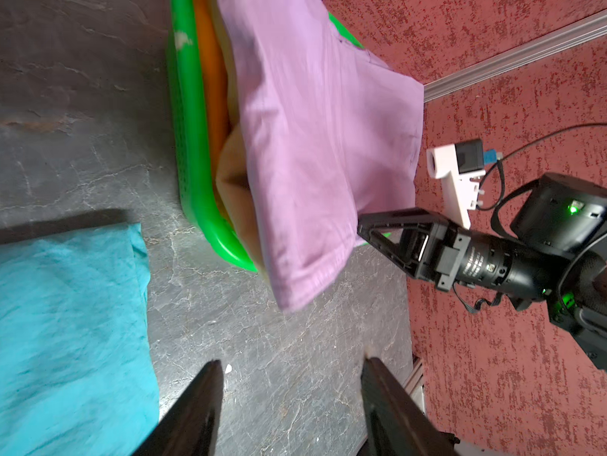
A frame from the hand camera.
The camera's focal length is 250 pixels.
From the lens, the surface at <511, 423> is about sixty-six centimetres away.
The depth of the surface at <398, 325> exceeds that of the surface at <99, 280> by forty-nine centimetres.
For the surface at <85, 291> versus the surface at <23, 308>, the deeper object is the surface at <85, 291>.
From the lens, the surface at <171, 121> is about twenty-five centimetres away.
